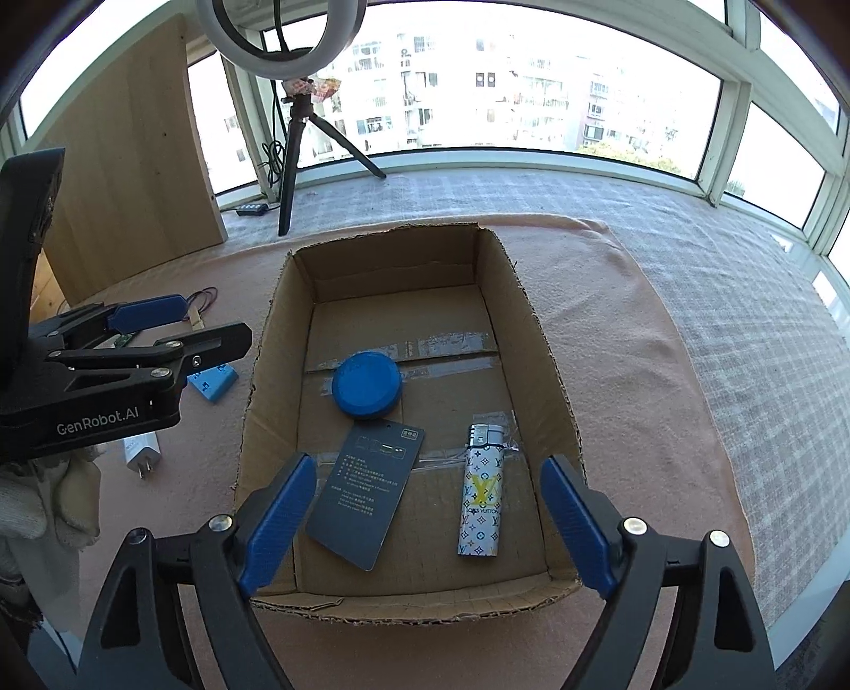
Quick check: width of the blue lid?
[A] 0.025 m [B] 0.049 m
B
Which object, the cardboard box or the blue lid, has more distance to the camera?
[A] the cardboard box [B] the blue lid
A
The card seen at column 355, row 506 to the lighter seen at column 485, row 451, how far?
[A] 0.087 m [B] 0.185 m
A
